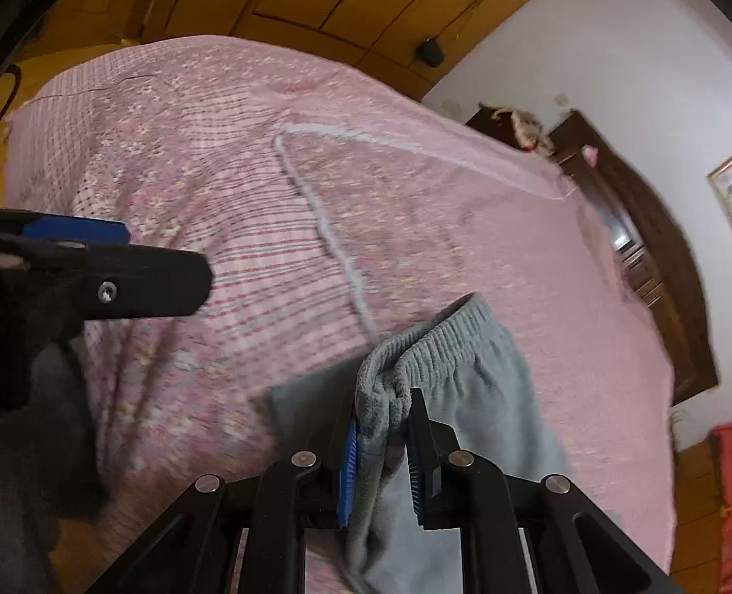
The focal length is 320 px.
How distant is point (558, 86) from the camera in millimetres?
1596

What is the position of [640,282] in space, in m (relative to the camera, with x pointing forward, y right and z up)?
(1.472, 1.756, 0.132)

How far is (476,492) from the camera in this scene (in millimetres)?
58

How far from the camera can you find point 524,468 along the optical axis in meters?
0.177

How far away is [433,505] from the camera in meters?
0.061

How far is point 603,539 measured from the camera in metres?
0.038

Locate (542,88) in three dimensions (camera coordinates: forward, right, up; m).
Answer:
(1.678, 1.249, 1.562)

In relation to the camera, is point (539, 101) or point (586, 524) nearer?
point (586, 524)

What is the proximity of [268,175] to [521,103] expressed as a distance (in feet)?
7.930

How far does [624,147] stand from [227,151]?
2.367 m

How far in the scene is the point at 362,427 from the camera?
0.100 metres

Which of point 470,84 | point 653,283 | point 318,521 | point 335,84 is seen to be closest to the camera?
point 318,521

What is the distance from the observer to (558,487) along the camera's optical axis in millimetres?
56

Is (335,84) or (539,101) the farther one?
(539,101)

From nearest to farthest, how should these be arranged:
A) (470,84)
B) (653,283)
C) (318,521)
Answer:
1. (318,521)
2. (653,283)
3. (470,84)

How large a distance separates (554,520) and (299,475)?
2.40 inches

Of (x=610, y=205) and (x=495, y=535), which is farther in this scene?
(x=610, y=205)

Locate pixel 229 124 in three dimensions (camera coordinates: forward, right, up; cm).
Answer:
(23.0, -12.1, 15.2)

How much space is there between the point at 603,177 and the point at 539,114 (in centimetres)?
65.0

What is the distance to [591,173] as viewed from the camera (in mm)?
1588

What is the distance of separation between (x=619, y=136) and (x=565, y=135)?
0.405 m

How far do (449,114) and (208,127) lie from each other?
2556mm

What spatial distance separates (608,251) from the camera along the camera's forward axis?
135.4cm
